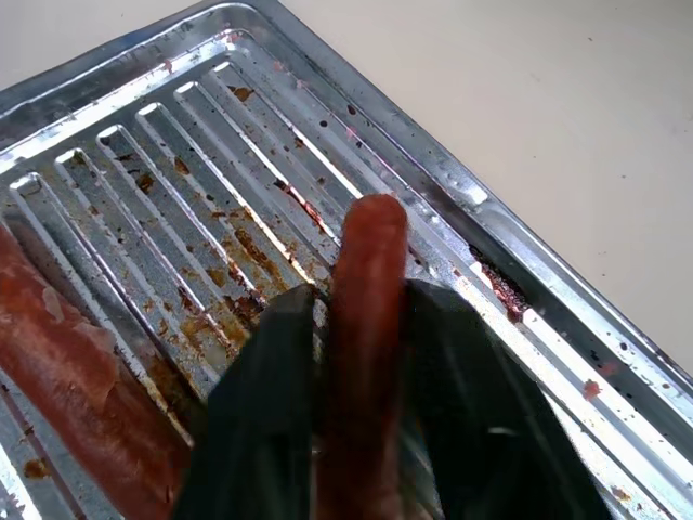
Tell me the distance from the viewpoint to point <122, 222>. No need to be exact. ~12 centimeters
Tell me the distance from the viewpoint to point <157, 428>. No need to be exact. ~9 centimeters
Tell me the distance from the viewpoint to point <341, 490>. No need to be exact. ~8 centimeters
Tell me the distance from the viewpoint to the red-brown sausage at <368, 233>. No need to be exact. ~9 centimeters
Tell me the distance from the viewpoint to point <227, 177>. No need to be exact. ~12 centimeters
